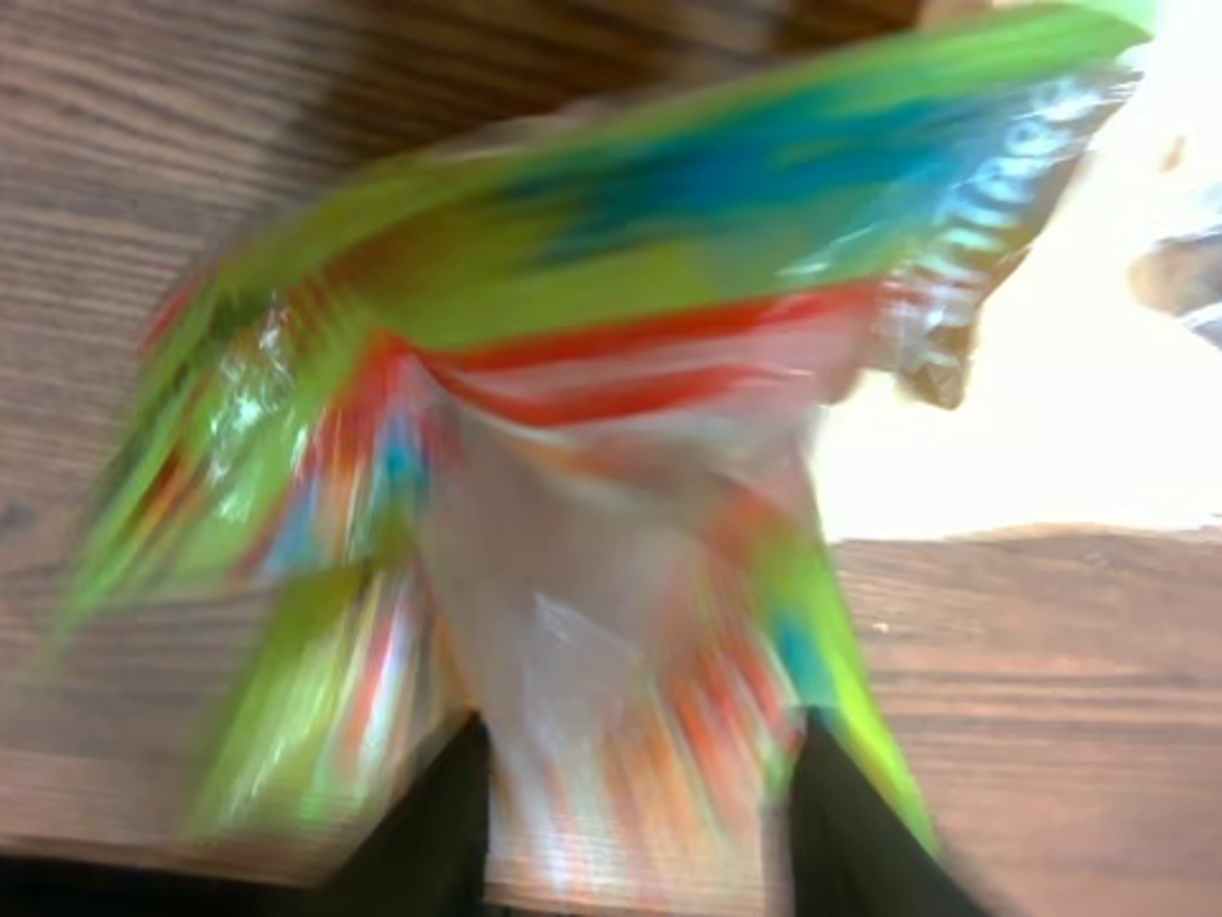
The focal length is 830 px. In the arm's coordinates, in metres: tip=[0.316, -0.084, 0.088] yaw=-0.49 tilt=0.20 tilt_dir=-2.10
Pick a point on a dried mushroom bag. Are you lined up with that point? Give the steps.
Dried mushroom bag: pixel (487, 383)
Going straight down, the gripper lands at: (630, 366)
Offset right in the image ~ -0.028 m
Offset up in the image ~ -0.006 m
Image right, in the arm's axes = (cos(yaw), sin(yaw)) = (cos(-0.49), sin(-0.49)) = (0.882, -0.471)
Image up, in the arm's axes = (-sin(yaw), cos(yaw)) = (0.471, 0.882)
Move = offset right * image right + offset up * image up = -0.028 * (0.882, -0.471) + (-0.006) * (0.471, 0.882) = (-0.028, 0.008) m
Goal = tip + move = (0.316, -0.084) + (-0.028, 0.008) = (0.288, -0.076) m
Length of the move = sqrt((-0.028)**2 + 0.008**2) = 0.029 m
Lined up (within 0.02 m)? 0.029 >= 0.02, so no
